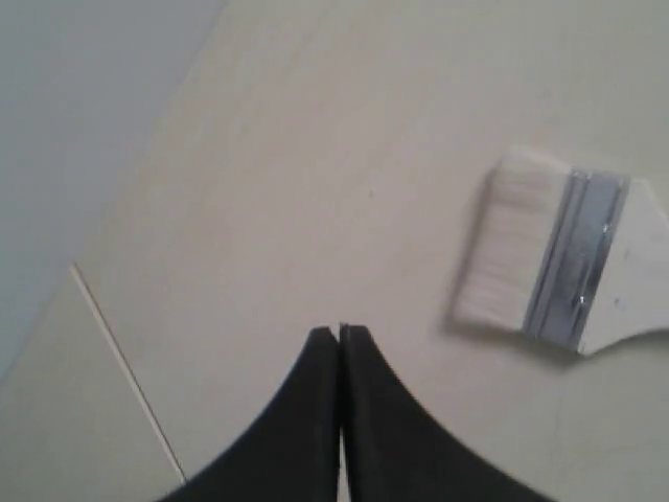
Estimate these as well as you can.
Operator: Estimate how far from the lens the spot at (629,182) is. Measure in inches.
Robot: Approx. 10.4 inches.
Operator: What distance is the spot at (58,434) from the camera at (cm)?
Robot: Approx. 56.8 centimetres.
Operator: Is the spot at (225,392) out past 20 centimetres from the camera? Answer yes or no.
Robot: Yes.
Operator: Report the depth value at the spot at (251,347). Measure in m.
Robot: Approx. 0.409 metres.
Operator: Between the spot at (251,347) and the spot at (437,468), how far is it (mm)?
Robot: Approx. 360 millimetres.
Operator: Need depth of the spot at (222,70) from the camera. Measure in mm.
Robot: Approx. 441 millimetres.
